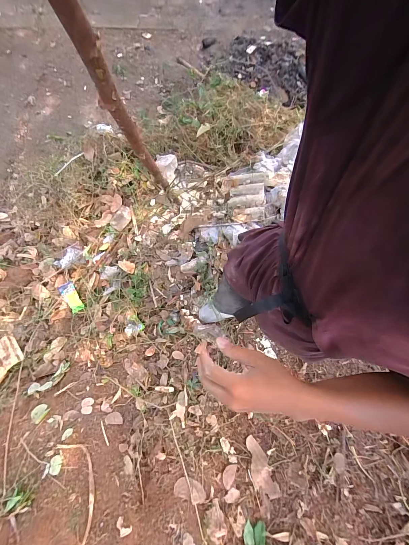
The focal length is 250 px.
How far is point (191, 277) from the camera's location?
50.64 inches

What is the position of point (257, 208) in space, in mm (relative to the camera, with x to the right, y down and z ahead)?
(267, -321, 1268)

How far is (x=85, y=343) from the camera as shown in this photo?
1257 mm

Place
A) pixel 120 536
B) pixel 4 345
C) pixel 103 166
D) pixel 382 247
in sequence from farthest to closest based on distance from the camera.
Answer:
pixel 103 166 > pixel 4 345 > pixel 120 536 > pixel 382 247

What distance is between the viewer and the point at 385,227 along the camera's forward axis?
23.0 centimetres

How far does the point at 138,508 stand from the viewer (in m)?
0.87

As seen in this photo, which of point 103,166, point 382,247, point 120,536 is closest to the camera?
point 382,247

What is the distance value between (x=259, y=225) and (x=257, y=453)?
0.99m

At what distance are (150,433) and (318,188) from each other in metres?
1.07

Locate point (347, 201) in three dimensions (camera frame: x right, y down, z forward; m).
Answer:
(0.149, -0.075, 0.266)

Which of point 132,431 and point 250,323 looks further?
point 250,323

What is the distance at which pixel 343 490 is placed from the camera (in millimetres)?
914

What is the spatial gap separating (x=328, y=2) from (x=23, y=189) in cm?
181.1

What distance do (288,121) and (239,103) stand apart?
302 mm

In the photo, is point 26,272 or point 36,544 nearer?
point 36,544

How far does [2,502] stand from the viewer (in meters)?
0.89

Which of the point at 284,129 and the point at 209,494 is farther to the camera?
the point at 284,129

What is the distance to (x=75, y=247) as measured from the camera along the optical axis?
1.44m

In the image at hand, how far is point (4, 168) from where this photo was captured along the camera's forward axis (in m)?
1.76

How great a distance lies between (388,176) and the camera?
21.4 cm

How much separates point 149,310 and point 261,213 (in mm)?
738

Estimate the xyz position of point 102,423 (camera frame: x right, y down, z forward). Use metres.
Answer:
(-0.420, 0.619, 1.043)

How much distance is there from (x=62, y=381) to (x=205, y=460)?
69.3 centimetres
